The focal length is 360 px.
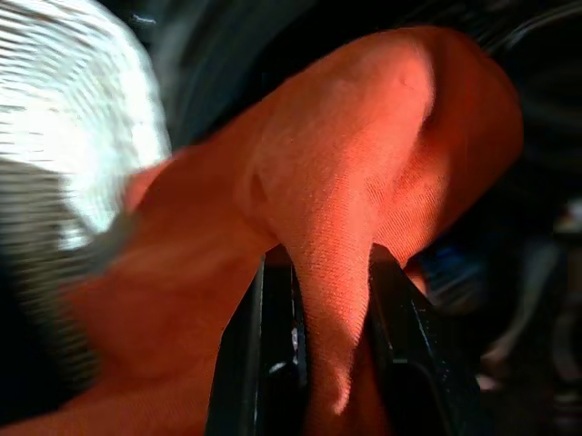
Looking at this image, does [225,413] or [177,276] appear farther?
[177,276]

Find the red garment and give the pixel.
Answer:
[364,163]

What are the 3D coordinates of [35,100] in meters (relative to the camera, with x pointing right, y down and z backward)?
(-0.111, -0.051, -0.155)

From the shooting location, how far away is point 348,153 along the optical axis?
0.10m

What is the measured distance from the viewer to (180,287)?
148mm

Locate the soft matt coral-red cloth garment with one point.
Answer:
(346, 181)

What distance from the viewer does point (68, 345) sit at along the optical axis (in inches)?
6.57

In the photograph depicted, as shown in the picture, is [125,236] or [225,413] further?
[125,236]

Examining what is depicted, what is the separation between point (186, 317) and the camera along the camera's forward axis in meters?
0.15

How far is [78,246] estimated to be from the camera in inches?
6.86

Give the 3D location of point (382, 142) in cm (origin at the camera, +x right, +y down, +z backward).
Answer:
(2.6, -2.1, -10.0)

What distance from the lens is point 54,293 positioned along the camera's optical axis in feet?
0.56

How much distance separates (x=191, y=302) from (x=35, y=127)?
10.7 centimetres

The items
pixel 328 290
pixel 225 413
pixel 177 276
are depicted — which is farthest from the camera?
pixel 177 276

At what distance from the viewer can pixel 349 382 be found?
75 millimetres

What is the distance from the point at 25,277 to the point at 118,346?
5.6cm

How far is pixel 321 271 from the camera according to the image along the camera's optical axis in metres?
0.09

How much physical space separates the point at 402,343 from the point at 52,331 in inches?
6.65
